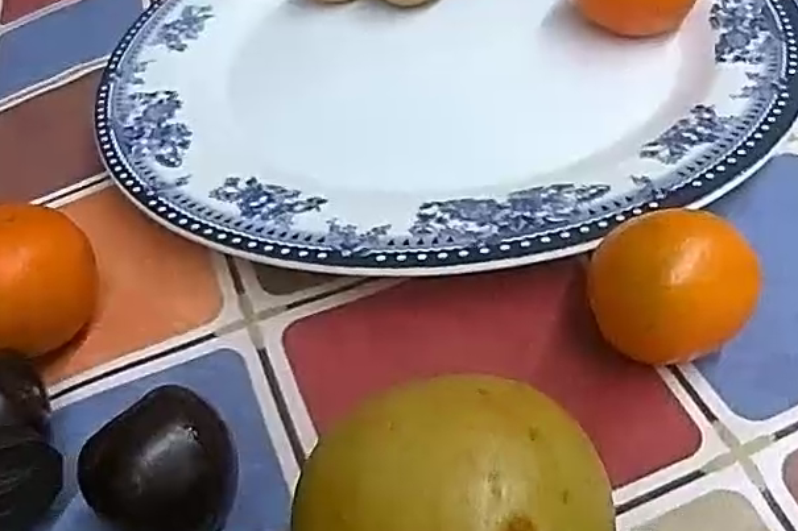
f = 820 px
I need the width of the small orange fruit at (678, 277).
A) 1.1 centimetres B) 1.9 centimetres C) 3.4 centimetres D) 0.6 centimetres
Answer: C) 3.4 centimetres
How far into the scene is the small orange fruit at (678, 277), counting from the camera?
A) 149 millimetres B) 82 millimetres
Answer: A) 149 millimetres
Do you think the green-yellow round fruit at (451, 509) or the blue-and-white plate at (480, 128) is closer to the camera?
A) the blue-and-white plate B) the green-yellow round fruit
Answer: B) the green-yellow round fruit
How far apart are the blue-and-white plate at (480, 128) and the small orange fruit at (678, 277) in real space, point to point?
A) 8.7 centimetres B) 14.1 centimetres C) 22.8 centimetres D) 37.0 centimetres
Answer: A) 8.7 centimetres
